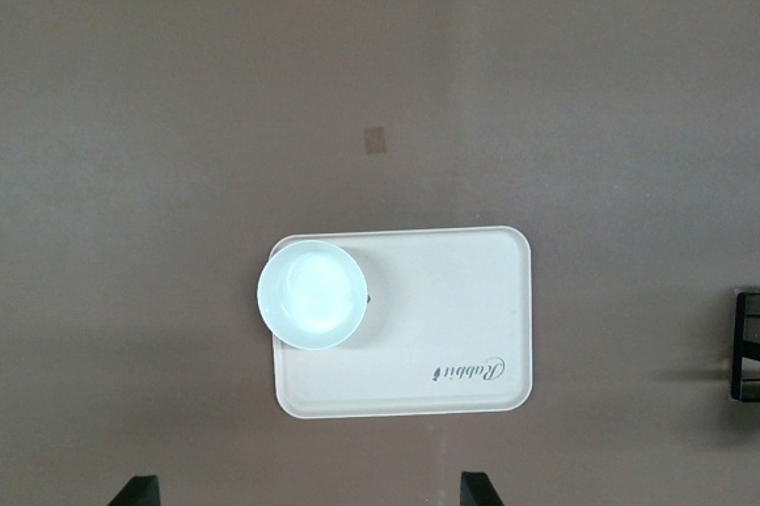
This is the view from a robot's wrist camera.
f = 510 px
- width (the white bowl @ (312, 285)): 12 cm
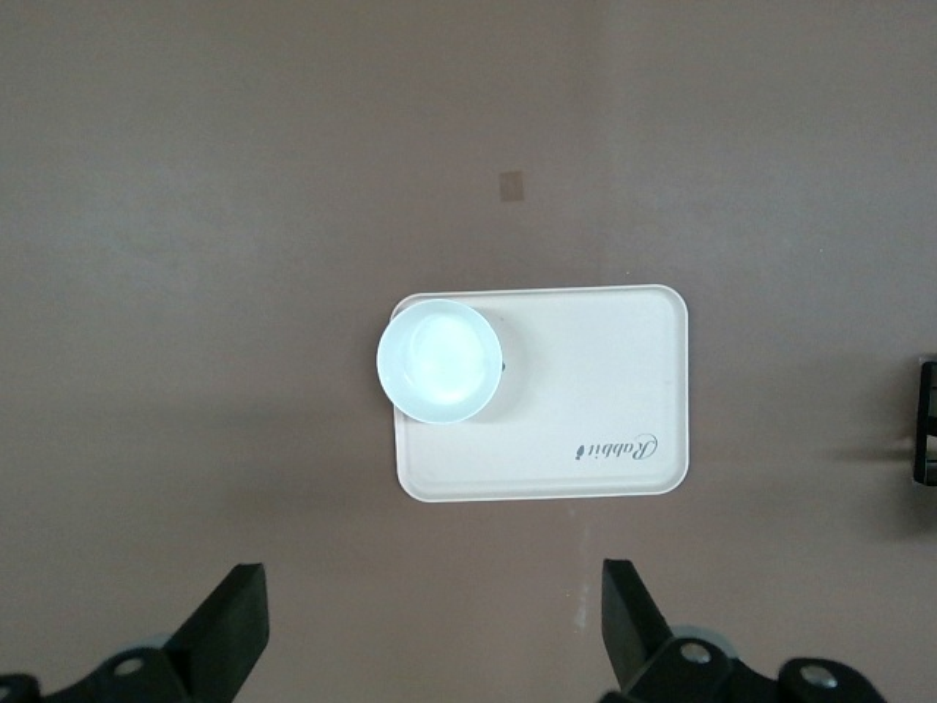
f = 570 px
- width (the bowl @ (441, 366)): 12 cm
